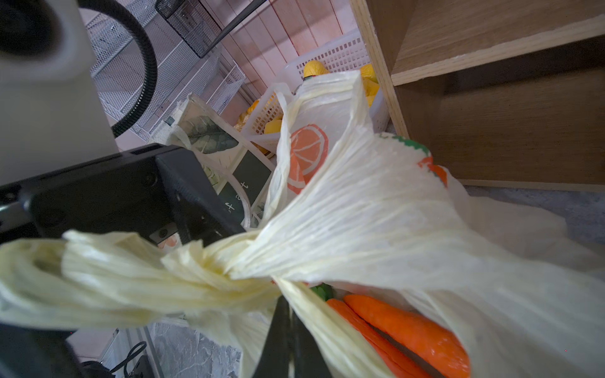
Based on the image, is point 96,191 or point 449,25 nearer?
point 96,191

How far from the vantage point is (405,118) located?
218mm

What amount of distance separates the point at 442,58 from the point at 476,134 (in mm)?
164

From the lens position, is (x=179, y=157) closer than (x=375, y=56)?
Yes

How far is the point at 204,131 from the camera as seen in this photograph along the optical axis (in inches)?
12.11

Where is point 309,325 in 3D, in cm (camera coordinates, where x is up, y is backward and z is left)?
(-4.3, -6.9, -0.7)

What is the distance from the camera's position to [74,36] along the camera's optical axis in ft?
0.261

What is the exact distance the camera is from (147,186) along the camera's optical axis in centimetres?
12.4

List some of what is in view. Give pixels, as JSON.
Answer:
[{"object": "knot", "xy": [220, 273]}]

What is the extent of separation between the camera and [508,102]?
263mm

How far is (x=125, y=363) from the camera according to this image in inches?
17.74

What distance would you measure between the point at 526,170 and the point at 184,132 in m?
0.386

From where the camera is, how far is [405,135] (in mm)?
229

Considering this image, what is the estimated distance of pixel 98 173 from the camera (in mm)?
102

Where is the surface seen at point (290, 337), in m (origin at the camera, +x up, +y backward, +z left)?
(-0.047, -0.069, -0.001)

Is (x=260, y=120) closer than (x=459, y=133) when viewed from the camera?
No

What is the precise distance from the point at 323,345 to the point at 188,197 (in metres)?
0.088

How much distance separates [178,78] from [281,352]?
660 mm
